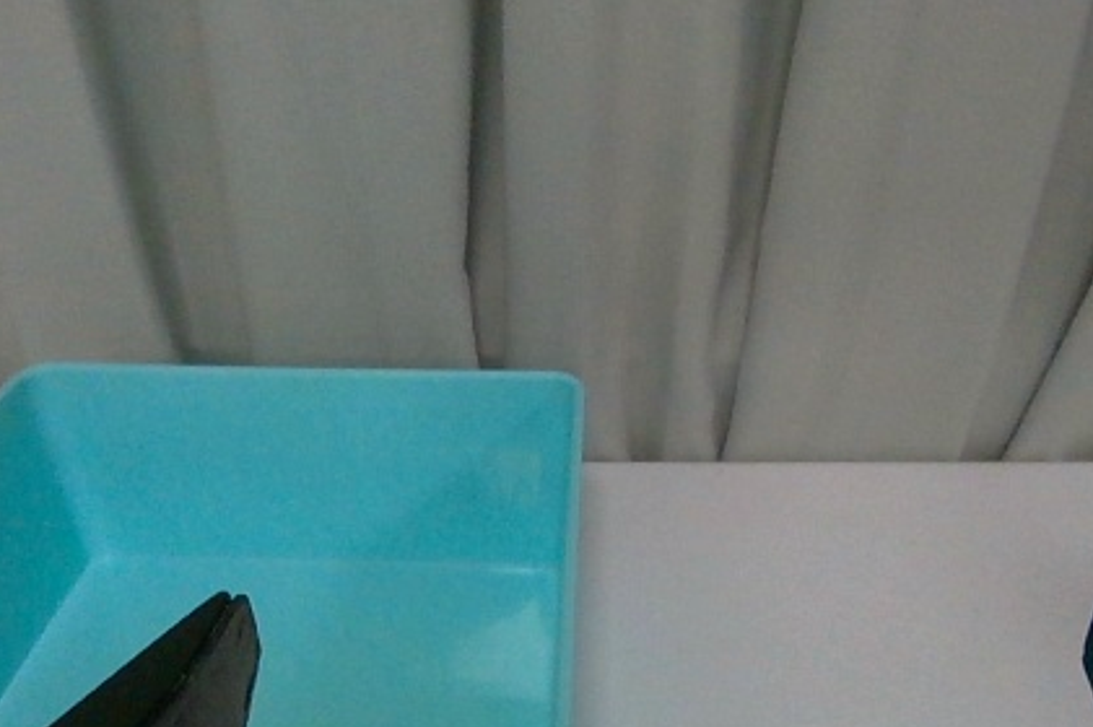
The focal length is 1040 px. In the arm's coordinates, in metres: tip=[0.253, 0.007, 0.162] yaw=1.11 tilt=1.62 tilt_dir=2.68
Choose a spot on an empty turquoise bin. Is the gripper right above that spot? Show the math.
Empty turquoise bin: at (307, 377)
Where the gripper would land: below the picture
Offset right in the picture ≈ -0.112 m
Offset up in the picture ≈ 0.304 m
Picture right, in the arm's axes = (cos(yaw), sin(yaw)) = (cos(1.11), sin(1.11)) = (0.445, 0.896)
Picture up, in the arm's axes = (-sin(yaw), cos(yaw)) = (-0.896, 0.445)
Move = offset right · picture right + offset up · picture up = -0.112 · (0.445, 0.896) + 0.304 · (-0.896, 0.445) = (-0.322, 0.035) m
New position = tip + move = (0.253, 0.007) + (-0.322, 0.035) = (-0.069, 0.042) m
Distance to move = √((-0.322)² + 0.035²) = 0.324 m
Lined up (within 0.02 m)? 0.324 ≥ 0.02, so no
